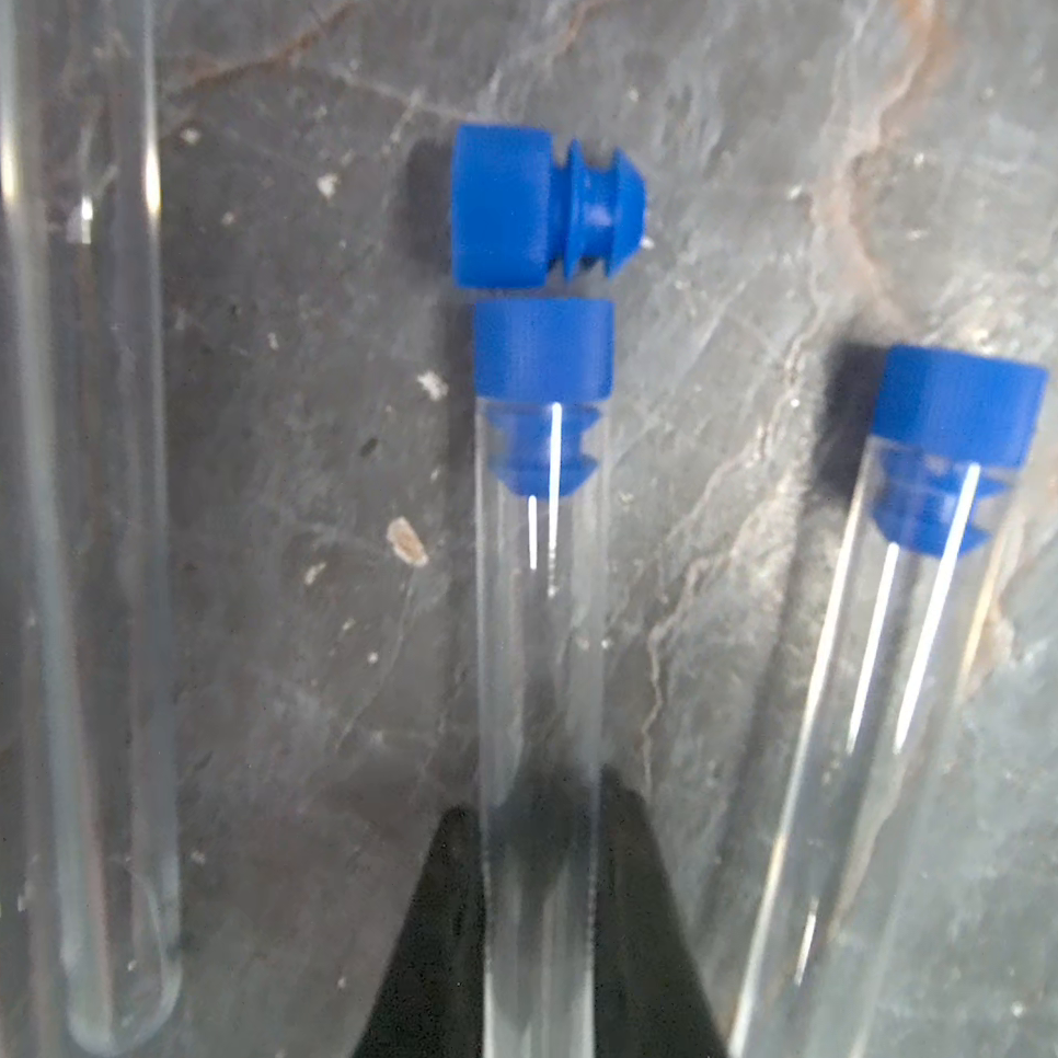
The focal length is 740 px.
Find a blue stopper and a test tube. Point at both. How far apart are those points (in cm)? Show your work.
Blue stopper: at (538, 211), depth ≈ 7.5 cm
Test tube: at (954, 417), depth ≈ 7.6 cm
Gap in the image plane ≈ 4.7 cm
Depth gap = 7.6 - 7.5 = 0.1 cm
Total distance = sqrt(gap in the image plane^2 + depth gap^2) = sqrt(4.7^2 + 0.1^2) = 4.7 cm
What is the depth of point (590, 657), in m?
0.093
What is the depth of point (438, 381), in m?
0.089
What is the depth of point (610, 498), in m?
0.090
